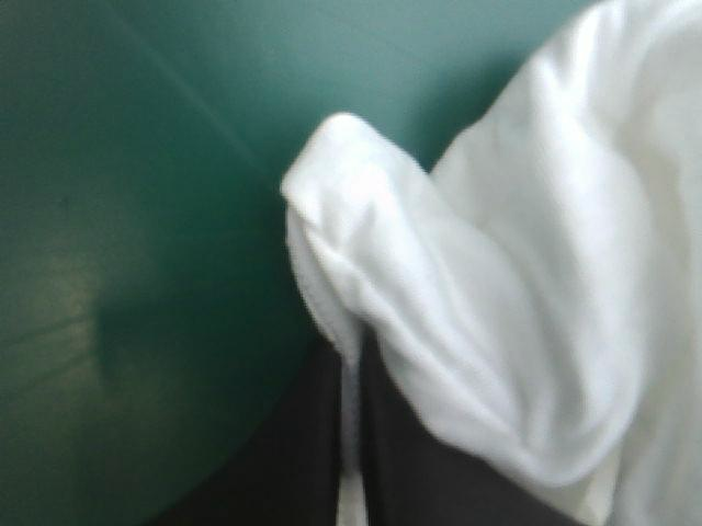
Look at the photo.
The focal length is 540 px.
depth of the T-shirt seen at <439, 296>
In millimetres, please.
97 mm

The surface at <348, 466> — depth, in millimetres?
105 mm

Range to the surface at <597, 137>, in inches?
4.1 in

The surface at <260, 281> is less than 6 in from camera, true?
yes

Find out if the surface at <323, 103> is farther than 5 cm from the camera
yes

